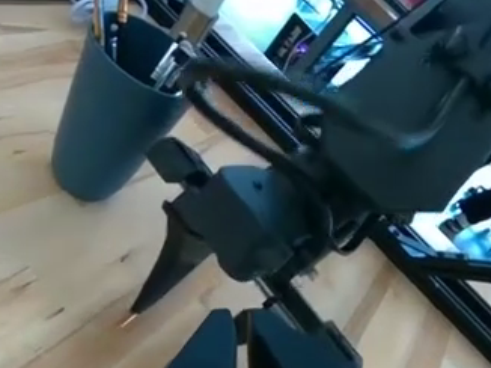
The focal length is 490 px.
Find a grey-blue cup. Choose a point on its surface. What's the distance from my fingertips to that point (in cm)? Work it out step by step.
Where the fingertips would meet: pixel (242, 334), depth ≈ 11.0 cm
Grey-blue cup: pixel (119, 115), depth ≈ 32.2 cm
Forward = object depth - fingertip depth = 32.2 - 11.0 = 21.2 cm
Right of the fingertips ≈ -6.1 cm
Down from the fingertips ≈ -10.7 cm
Distance = √(forward² + right² + down²) = √(21.2² + (-6.1)² + (-10.7)²) = 24.5 cm
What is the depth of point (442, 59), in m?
0.187
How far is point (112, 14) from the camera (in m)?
0.323
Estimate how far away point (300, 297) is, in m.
0.285
